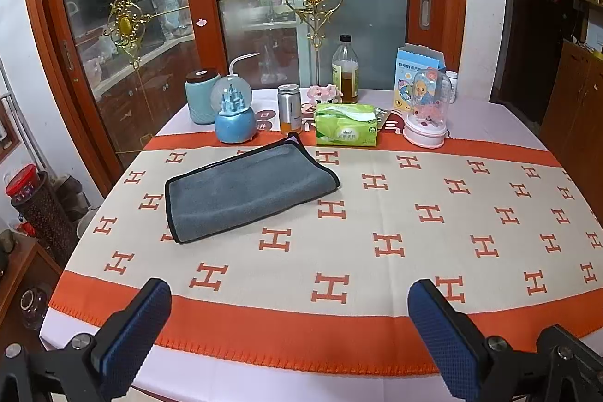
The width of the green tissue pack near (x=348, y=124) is 5 in.
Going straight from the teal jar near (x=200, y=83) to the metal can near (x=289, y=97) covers 10 in.
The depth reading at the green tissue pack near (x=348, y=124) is 23 in.
